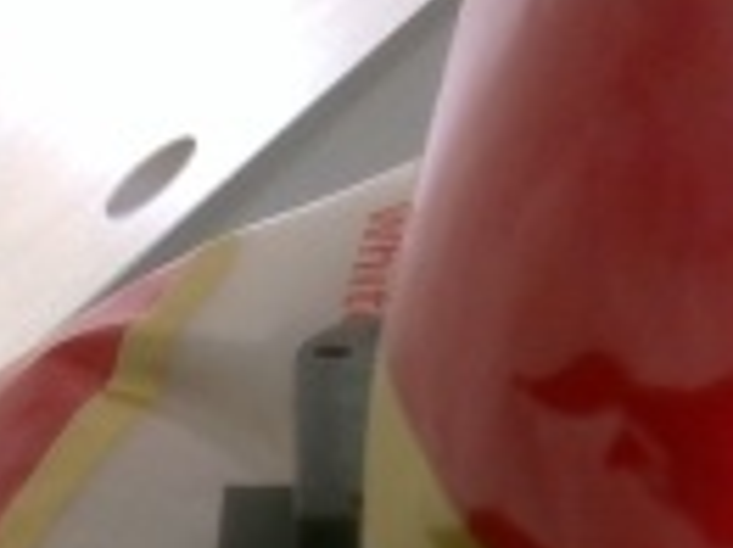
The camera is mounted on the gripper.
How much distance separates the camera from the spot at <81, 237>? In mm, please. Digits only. 526
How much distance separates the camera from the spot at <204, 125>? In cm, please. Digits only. 52.2
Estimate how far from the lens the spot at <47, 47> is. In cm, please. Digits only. 36.1
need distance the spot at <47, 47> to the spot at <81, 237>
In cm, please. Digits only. 17.5
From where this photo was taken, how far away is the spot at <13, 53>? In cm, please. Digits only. 34.8
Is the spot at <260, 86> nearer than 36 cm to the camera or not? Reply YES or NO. NO
